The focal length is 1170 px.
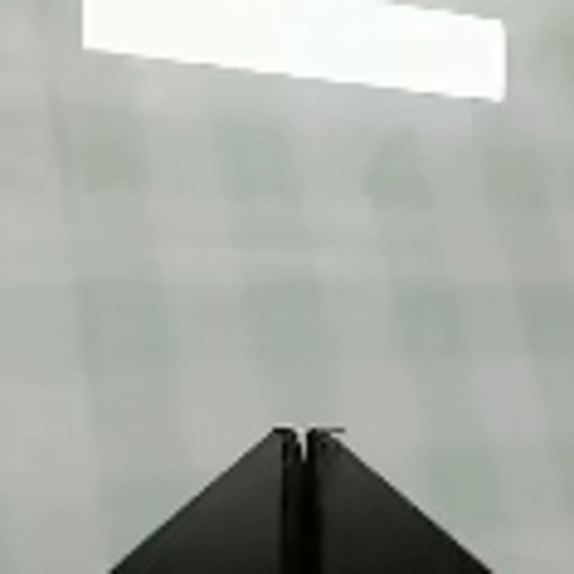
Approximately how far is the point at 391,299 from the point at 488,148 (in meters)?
0.12

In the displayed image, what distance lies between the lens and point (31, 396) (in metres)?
0.45

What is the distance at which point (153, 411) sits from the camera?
1.559 feet

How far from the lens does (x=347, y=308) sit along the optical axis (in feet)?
1.77

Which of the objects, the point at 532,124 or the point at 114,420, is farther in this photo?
the point at 532,124

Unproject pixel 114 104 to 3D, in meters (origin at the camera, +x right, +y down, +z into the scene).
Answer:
(-0.076, -0.081, 0.520)

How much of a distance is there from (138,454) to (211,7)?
0.23m

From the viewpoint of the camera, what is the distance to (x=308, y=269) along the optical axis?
0.54m

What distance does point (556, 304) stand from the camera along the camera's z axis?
600 mm

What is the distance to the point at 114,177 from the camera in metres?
0.51

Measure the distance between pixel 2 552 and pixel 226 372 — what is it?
121 mm

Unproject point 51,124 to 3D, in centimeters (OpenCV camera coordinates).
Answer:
(-10.0, -7.0, 50.1)

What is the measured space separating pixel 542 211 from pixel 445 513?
186mm

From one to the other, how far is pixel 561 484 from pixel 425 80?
220 millimetres

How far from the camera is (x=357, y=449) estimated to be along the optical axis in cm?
50.9

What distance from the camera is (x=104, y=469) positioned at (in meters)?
0.46

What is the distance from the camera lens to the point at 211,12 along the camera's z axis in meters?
0.56

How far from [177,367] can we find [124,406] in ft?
0.10

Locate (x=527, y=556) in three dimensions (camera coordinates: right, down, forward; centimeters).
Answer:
(11.0, 12.4, 53.2)
